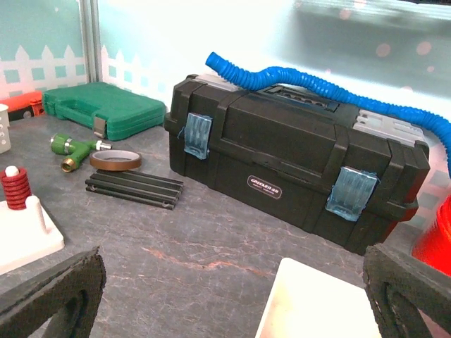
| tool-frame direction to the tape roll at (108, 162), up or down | Down. |
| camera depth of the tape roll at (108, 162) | 472 mm. |
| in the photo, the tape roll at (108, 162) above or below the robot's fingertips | Above. |
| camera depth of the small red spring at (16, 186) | 358 mm. |
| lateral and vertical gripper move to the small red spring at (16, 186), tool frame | Left 280 mm and down 111 mm. |
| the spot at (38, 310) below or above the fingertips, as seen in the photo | Below. |
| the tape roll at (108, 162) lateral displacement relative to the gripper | Left 206 mm. |
